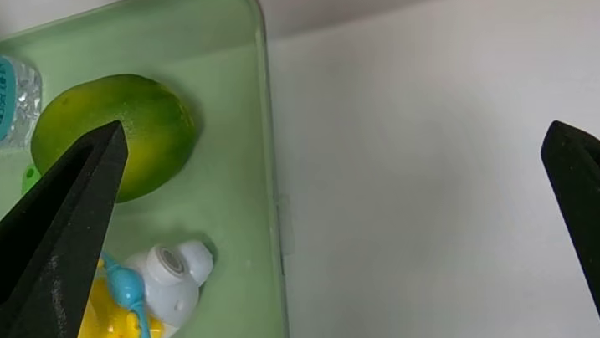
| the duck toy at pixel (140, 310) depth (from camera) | 243 mm |
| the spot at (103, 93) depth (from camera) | 264 mm |
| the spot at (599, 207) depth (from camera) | 101 mm |
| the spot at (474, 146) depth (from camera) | 261 mm |
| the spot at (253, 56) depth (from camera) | 306 mm |
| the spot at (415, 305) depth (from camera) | 255 mm |
